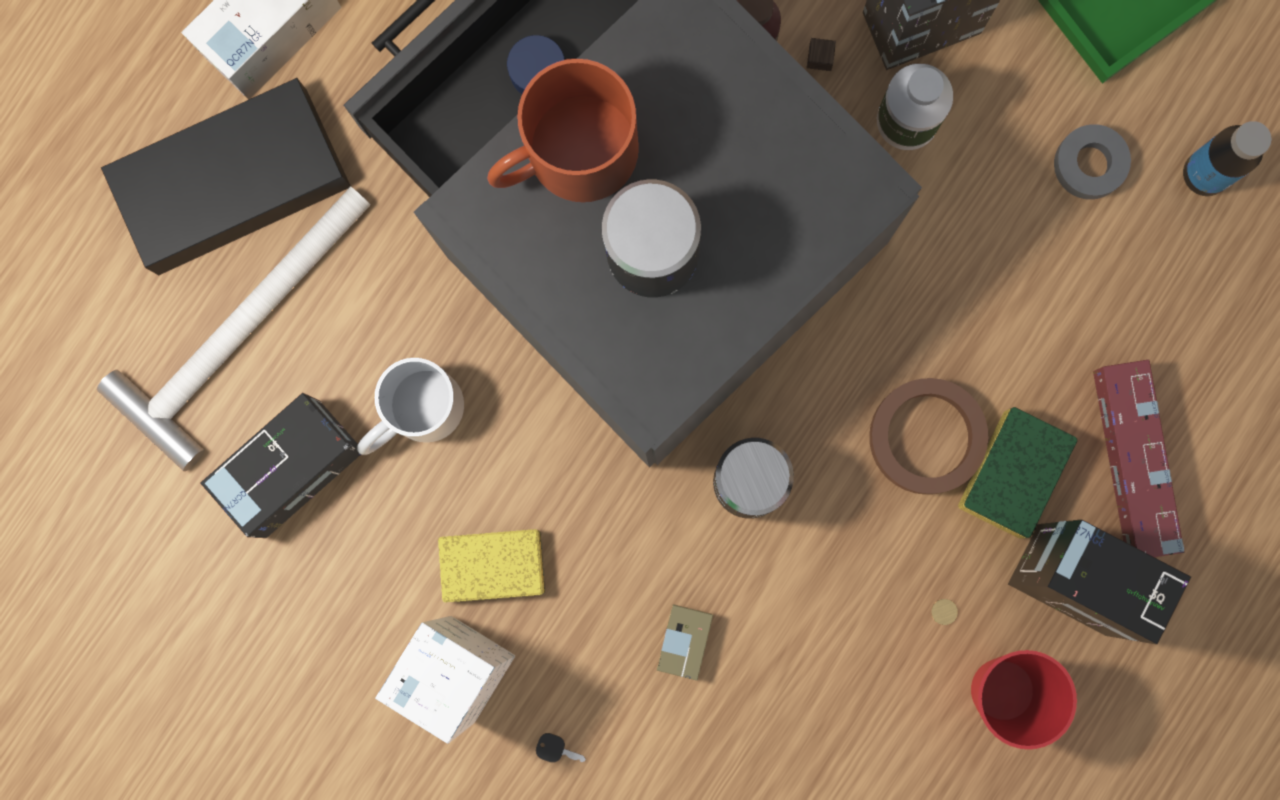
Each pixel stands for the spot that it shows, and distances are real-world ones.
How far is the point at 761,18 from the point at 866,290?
0.274 m

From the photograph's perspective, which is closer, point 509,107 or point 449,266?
point 509,107

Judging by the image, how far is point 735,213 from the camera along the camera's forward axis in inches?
56.97

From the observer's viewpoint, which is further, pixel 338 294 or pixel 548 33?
pixel 338 294

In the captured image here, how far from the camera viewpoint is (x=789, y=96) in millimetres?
1455

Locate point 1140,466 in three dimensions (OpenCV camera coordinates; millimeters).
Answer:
(444, 59, 1596)

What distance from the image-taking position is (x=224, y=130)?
5.367 feet

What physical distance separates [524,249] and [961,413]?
0.451 metres

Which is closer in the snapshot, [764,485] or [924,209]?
[764,485]

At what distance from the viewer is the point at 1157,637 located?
4.753 feet

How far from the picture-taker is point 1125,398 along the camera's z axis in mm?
1602

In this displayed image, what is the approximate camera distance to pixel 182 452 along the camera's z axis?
162.9cm

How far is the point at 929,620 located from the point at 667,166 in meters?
0.489

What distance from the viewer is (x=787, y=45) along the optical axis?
1.679 meters

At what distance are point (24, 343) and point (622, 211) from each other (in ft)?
2.146

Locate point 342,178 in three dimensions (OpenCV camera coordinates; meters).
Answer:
(-0.270, -0.201, 1.634)

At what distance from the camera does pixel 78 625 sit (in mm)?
1643

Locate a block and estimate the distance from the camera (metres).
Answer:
(821, 54), 1.654 metres
